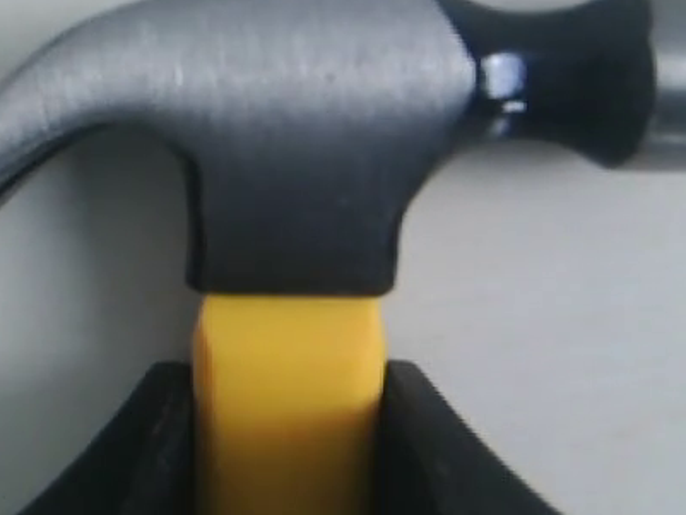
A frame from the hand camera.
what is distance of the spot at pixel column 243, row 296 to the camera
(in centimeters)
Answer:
10 cm
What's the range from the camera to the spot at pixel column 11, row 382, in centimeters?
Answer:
13 cm
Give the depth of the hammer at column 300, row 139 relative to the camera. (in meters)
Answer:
0.09 m
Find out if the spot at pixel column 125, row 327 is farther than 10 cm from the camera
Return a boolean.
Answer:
true
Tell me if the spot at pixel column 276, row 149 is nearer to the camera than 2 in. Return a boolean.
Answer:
false
